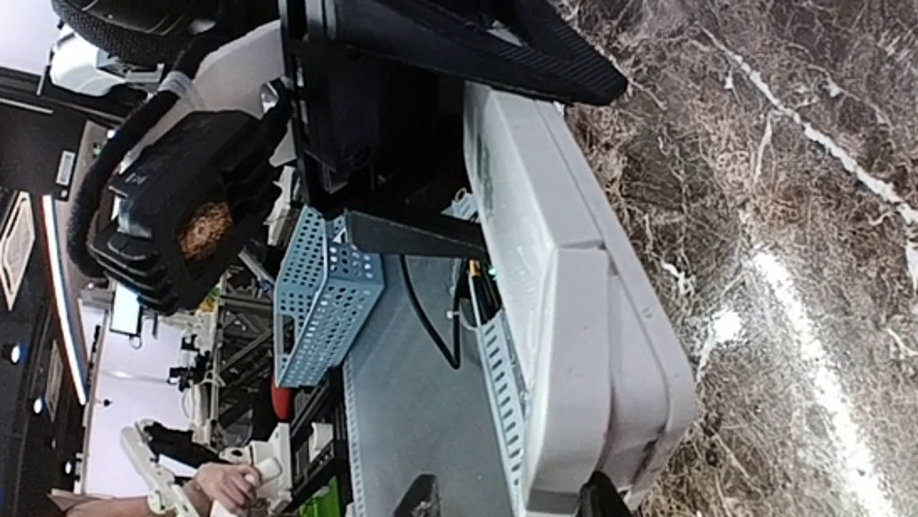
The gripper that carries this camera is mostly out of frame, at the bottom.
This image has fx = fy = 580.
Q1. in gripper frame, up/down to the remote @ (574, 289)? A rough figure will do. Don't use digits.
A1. up by thirty-three millimetres

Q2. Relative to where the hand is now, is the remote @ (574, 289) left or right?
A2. right

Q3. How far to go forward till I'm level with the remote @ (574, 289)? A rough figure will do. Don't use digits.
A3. nineteen millimetres

